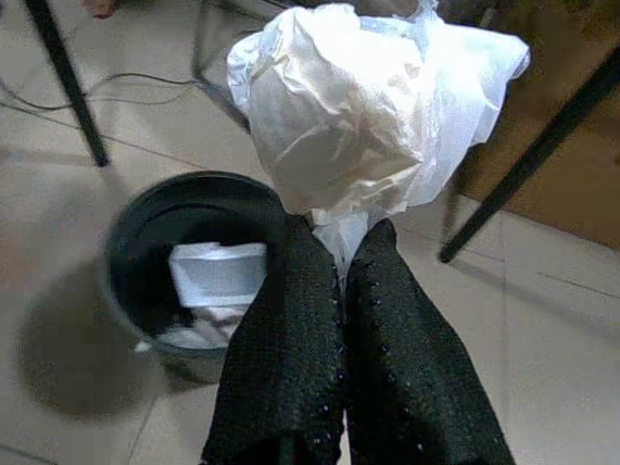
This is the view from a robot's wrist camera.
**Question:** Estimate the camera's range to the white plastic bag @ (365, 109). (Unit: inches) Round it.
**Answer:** 3

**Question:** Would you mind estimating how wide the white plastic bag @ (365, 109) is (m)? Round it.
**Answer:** 0.05

